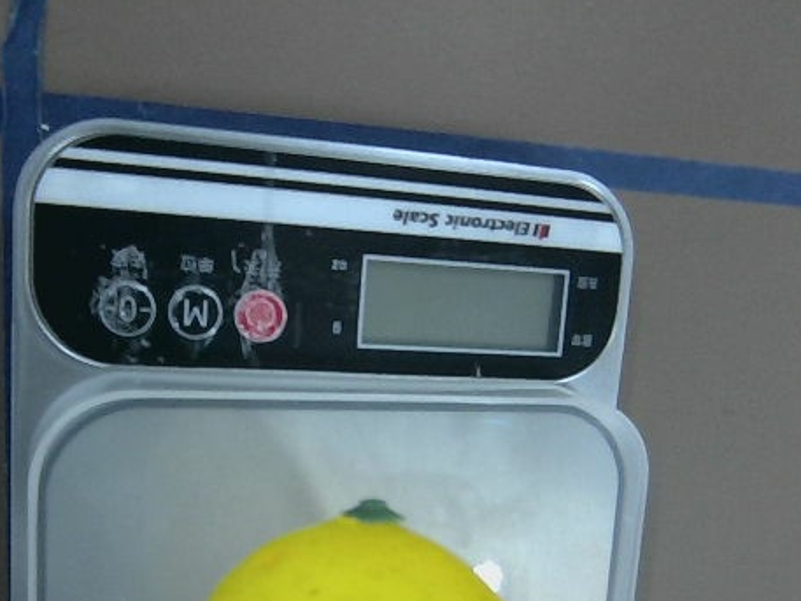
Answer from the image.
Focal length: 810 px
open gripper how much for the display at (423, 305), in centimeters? 2 cm
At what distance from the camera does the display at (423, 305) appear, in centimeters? 19 cm
